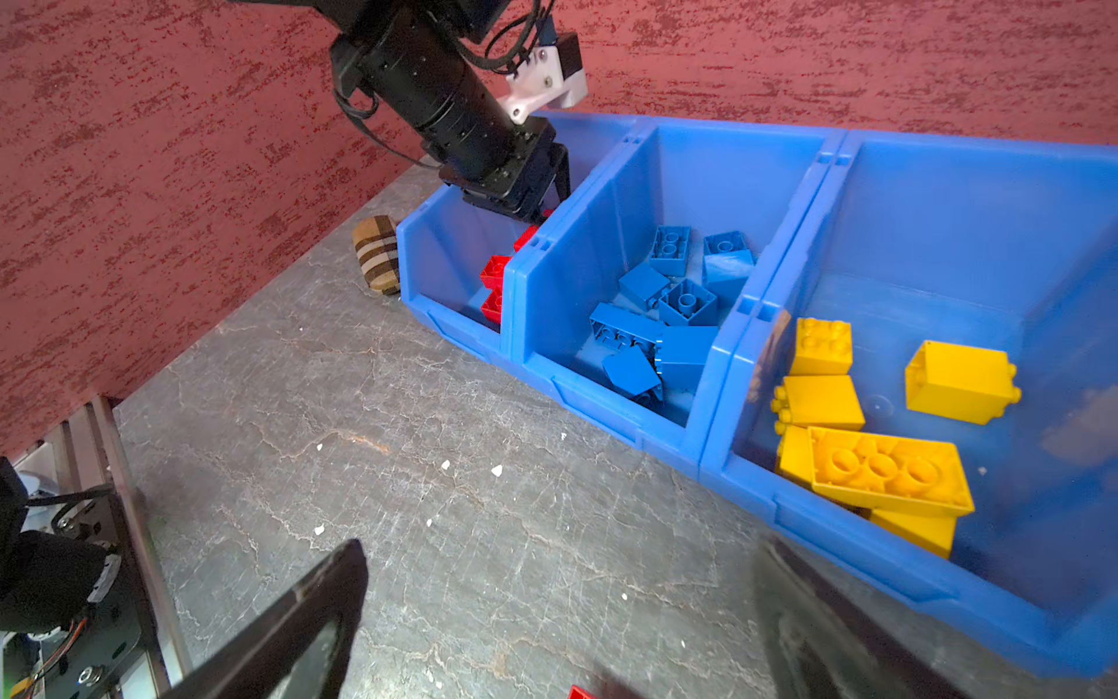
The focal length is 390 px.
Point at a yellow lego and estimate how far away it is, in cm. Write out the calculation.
Pixel: (956, 377)
Edges: (957, 419), (968, 346)
Size in pixels = √((968 − 957)² + (419 − 346)²) = 74 px
True size ≈ 4.3 cm
Distance from the camera = focal length × true size ÷ size in pixels = 390 × 4.3 ÷ 74 = 22.7 cm
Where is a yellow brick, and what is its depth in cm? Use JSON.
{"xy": [817, 401], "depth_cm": 24.8}
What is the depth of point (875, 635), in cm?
6.5
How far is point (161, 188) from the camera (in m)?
0.517
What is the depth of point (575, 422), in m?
0.326
